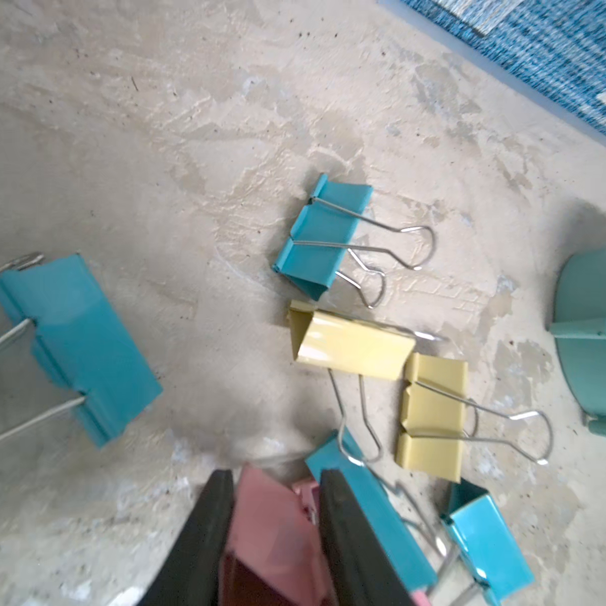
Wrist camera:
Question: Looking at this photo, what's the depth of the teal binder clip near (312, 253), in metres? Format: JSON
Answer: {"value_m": 0.141}

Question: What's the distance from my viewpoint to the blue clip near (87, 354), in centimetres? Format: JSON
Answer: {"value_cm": 9.5}

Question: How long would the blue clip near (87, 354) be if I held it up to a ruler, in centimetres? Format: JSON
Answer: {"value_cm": 4.8}

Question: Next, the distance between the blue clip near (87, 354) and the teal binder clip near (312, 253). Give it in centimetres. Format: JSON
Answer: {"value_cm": 8.7}

